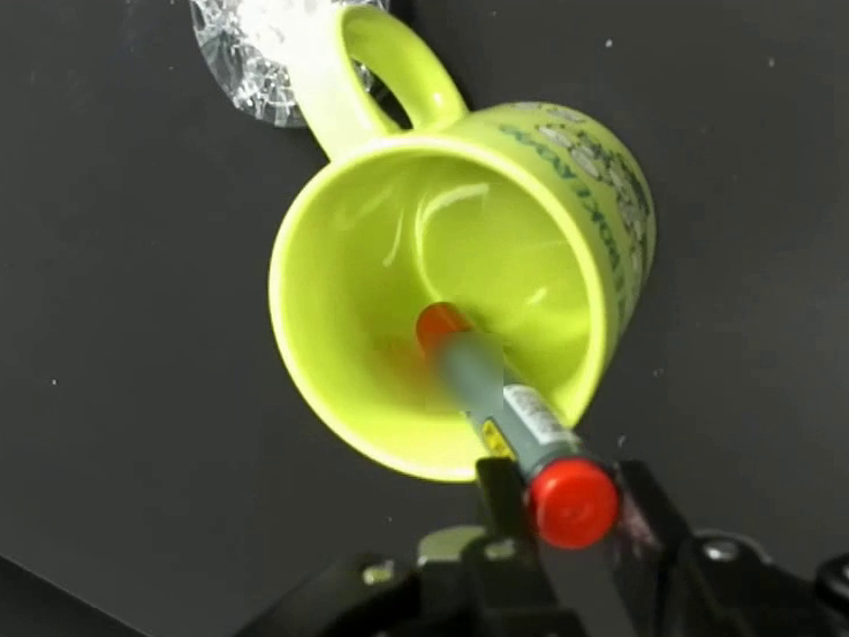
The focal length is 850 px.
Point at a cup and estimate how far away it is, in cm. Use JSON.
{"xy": [479, 211], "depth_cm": 27.9}
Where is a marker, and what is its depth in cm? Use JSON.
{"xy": [520, 427], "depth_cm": 18.1}
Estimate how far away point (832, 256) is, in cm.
25.3
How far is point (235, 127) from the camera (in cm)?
30.6
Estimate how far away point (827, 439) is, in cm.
27.7
